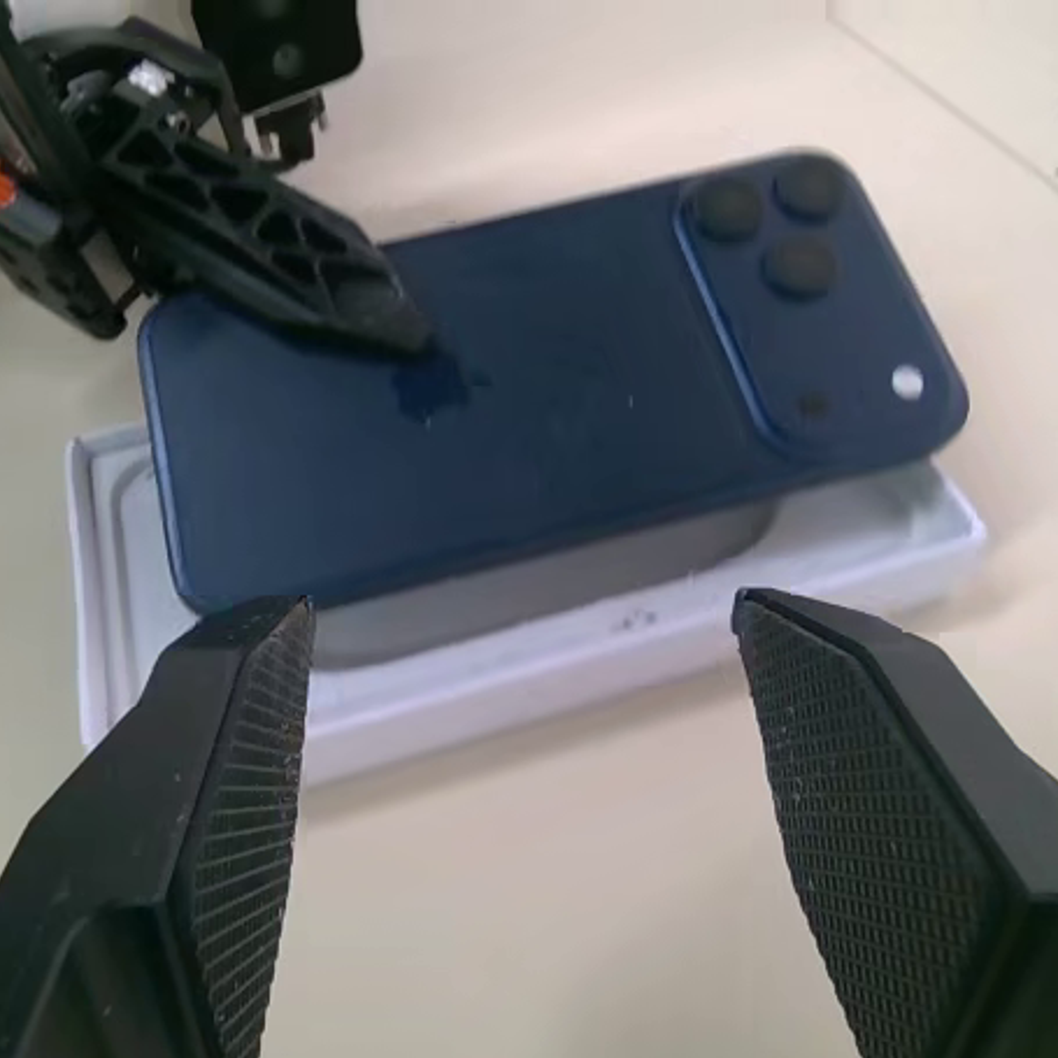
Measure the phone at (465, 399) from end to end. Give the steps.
Physical span: about 15.9 cm
Opposite edges: (158, 477), (912, 288)
Span in the image = sqrt((912 - 158)^2 + (477 - 288)^2) = 777 px
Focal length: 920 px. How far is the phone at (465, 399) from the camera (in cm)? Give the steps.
Distance = focal length * physical span / span in the image = 920 * 15.9 / 777 = 18.8 cm
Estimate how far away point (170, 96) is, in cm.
19.3
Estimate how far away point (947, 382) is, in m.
0.18
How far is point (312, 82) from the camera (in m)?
0.23
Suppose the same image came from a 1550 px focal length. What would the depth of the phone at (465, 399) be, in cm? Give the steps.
Distance = focal length * physical span / span in the image = 1550 * 15.9 / 777 = 31.7 cm
